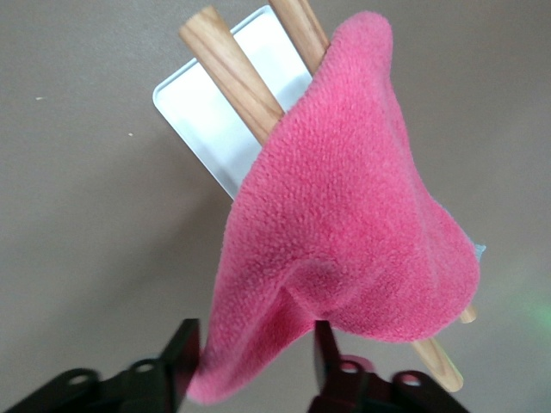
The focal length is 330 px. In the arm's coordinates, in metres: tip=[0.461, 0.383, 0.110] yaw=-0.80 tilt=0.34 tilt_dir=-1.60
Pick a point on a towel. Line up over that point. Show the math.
Towel: pixel (337, 236)
Spot straight below the gripper: (257, 336)
Offset right in the image ≈ 0.027 m
Offset up in the image ≈ 0.063 m
Image right, in the arm's axes = (cos(yaw), sin(yaw)) = (cos(-0.80), sin(-0.80)) = (0.697, -0.717)
Image up, in the arm's axes = (-sin(yaw), cos(yaw)) = (0.717, 0.697)
Move = offset right × image right + offset up × image up = 0.027 × (0.697, -0.717) + 0.063 × (0.717, 0.697) = (0.064, 0.025) m
Goal = tip + move = (0.461, 0.383) + (0.064, 0.025) = (0.525, 0.408) m
Length of the move = √(0.064² + 0.025²) = 0.069 m
Lined up before the move (within 0.02 m)? 0.069 ≥ 0.02, so no
